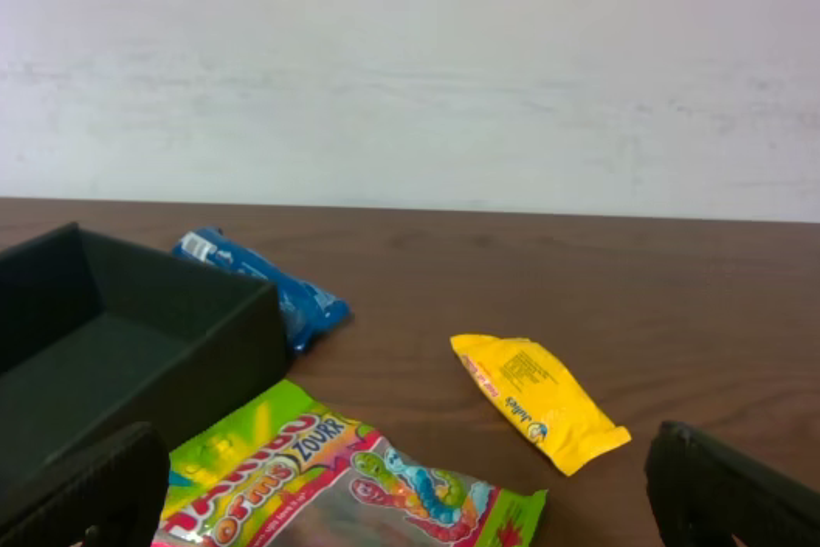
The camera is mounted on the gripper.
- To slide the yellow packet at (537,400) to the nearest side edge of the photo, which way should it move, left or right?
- right
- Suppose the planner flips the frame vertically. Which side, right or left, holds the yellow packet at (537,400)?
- right
